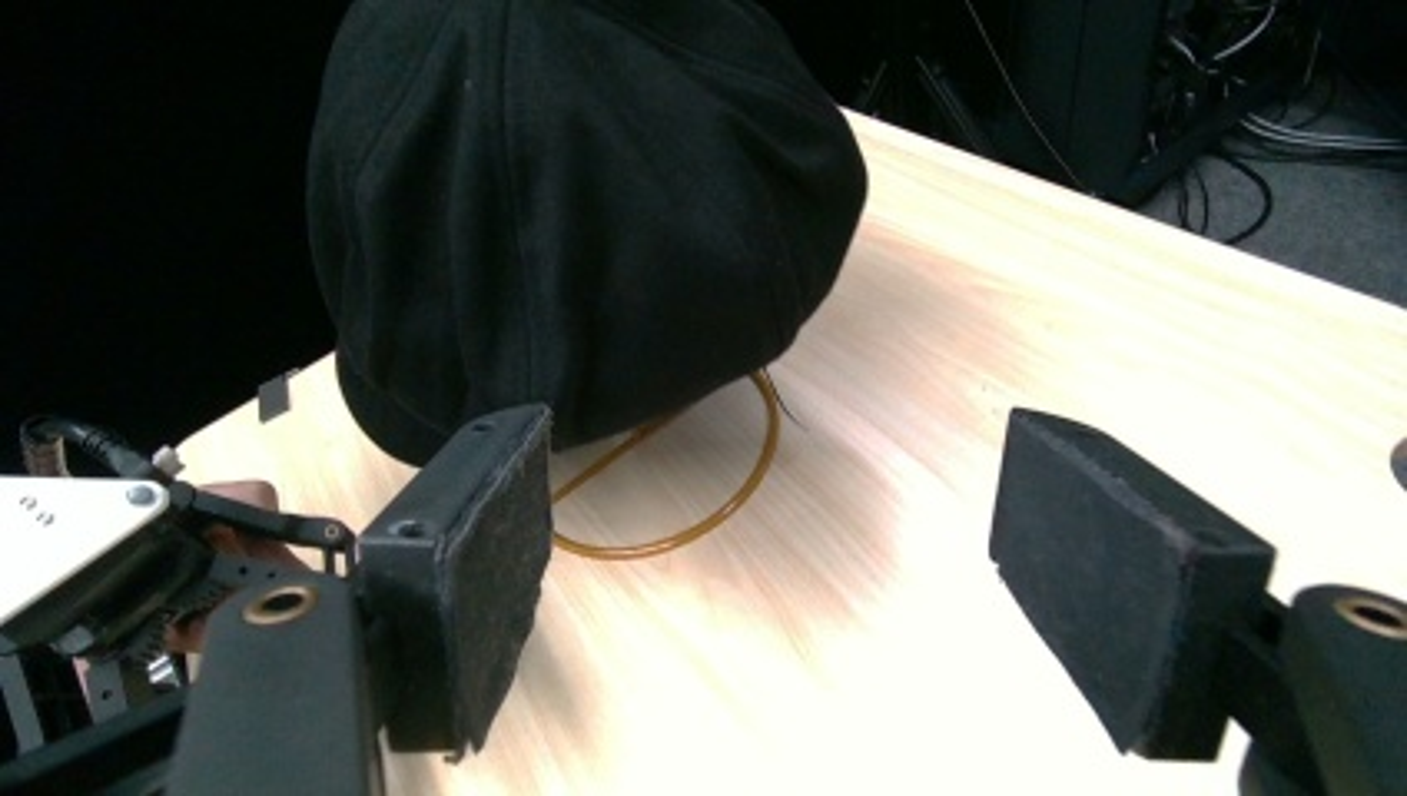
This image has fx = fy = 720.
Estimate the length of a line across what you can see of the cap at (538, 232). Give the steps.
Real span ≈ 19.6 cm
Edge pixels: (310, 232), (851, 232)
Span in the image = 851 - 310 = 541 px
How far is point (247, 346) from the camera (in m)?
1.111
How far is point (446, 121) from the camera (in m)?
0.220
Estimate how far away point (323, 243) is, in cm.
25.3
